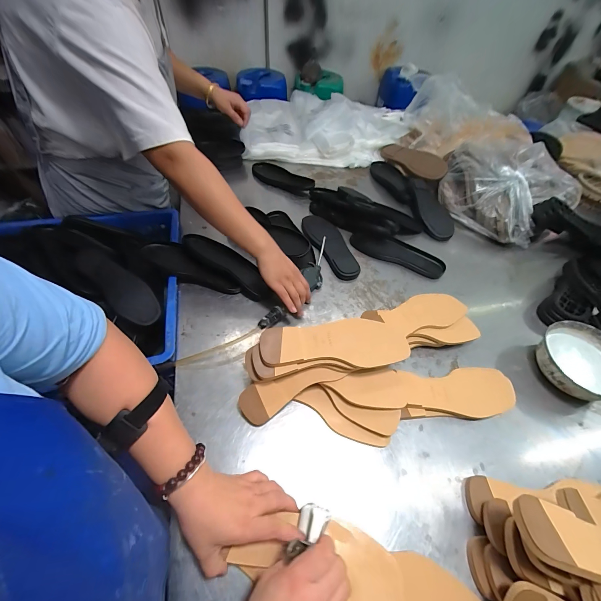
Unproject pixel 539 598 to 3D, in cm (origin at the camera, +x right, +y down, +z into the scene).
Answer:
(26.1, 32.5, 30.7)

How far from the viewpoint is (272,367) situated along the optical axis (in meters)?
0.453

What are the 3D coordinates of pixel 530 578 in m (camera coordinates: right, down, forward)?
(0.262, 0.316, 0.320)

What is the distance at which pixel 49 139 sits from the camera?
0.612m

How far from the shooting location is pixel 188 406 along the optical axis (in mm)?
477

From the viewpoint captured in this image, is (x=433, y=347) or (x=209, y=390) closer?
(x=209, y=390)

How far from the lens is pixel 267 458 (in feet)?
1.445

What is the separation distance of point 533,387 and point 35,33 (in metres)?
1.046

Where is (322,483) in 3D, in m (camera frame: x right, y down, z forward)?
(0.033, 0.278, 0.429)

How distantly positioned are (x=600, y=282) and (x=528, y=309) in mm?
170

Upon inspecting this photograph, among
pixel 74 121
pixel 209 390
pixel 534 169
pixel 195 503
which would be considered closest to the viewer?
pixel 195 503

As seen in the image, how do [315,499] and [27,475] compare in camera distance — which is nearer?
[27,475]

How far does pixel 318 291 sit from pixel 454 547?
0.471 meters

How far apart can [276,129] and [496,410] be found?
1.262 metres

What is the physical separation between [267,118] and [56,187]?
946 mm

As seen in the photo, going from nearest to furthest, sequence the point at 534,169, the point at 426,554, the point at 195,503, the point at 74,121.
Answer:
the point at 195,503, the point at 426,554, the point at 74,121, the point at 534,169

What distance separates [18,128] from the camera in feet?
4.415

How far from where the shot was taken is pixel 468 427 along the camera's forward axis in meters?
0.480

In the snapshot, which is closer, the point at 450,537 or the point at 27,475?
the point at 27,475

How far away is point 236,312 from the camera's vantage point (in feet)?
1.981

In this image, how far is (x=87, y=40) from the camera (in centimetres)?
43.2

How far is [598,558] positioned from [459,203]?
0.760m

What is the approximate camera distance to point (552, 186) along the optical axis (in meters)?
0.801
